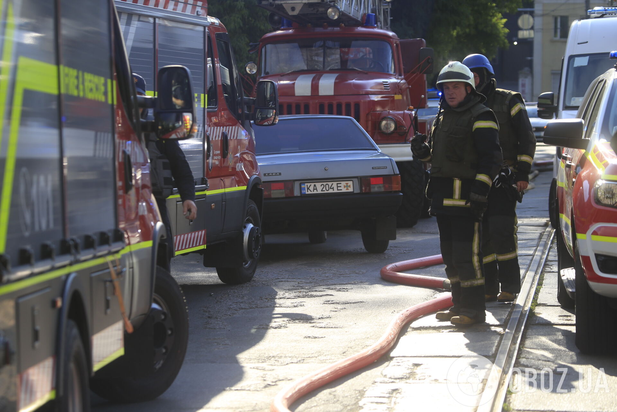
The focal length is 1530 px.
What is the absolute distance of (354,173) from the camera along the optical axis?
1661cm

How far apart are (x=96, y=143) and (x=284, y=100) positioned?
16167 millimetres

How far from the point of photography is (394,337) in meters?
9.76

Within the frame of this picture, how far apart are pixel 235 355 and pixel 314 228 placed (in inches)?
294

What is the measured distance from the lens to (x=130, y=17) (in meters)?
11.1

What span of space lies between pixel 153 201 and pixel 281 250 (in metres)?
10.9

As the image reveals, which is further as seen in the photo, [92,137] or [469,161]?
[469,161]

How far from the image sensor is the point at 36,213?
510 cm

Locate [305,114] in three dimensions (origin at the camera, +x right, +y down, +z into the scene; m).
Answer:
(-0.04, -1.34, 22.36)

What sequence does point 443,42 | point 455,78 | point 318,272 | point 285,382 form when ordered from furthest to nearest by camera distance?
point 443,42 > point 318,272 > point 455,78 > point 285,382

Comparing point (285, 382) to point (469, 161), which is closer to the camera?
point (285, 382)

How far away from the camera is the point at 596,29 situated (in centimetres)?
2175

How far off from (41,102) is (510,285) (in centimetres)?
708

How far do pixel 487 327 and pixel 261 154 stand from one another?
763 centimetres

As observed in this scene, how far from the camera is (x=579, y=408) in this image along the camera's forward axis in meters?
7.41

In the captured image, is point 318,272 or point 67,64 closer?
point 67,64

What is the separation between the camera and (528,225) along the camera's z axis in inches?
830

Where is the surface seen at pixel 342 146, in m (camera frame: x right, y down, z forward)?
(0.40, -0.71, 18.22)

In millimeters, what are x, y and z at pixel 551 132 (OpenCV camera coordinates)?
(1555, -472, 9797)

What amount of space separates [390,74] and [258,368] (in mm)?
14368

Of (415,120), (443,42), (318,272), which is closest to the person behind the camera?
(318,272)

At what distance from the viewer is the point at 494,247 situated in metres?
11.8

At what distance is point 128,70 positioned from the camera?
7463mm
